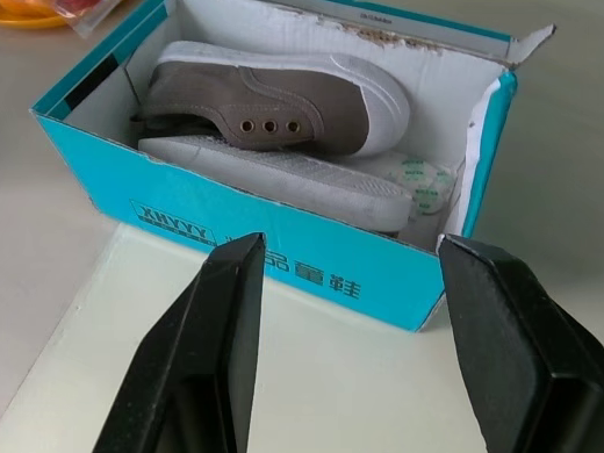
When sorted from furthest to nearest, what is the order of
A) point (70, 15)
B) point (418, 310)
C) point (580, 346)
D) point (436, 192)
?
point (70, 15)
point (436, 192)
point (418, 310)
point (580, 346)

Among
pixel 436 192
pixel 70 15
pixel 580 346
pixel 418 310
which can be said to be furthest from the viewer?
pixel 70 15

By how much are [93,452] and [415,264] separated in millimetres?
150

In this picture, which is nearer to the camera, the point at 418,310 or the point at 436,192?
the point at 418,310

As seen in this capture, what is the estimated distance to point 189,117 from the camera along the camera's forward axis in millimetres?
275

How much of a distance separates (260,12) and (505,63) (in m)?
0.142

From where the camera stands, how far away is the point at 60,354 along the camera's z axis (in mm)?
251

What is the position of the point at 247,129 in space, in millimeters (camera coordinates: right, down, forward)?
(-30, -55, 258)

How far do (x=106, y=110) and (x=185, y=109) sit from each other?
4.5 cm

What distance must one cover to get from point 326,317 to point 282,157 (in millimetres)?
91

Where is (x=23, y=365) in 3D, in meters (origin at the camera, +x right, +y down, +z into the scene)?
(-0.151, 0.075, 0.250)

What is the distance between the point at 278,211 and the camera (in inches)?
7.94

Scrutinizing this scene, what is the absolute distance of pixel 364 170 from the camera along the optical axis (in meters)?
0.297

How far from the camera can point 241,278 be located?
75mm

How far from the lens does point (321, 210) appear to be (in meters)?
0.234

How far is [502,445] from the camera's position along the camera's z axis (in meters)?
0.070

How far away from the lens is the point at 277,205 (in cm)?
19.7

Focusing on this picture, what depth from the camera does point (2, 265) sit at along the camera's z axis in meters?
0.287

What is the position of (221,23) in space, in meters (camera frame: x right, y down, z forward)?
(-0.051, -0.127, 0.288)

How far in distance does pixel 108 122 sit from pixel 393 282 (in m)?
0.186

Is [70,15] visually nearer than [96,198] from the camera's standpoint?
No

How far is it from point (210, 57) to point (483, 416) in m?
0.251

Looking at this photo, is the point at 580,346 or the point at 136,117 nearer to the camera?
the point at 580,346
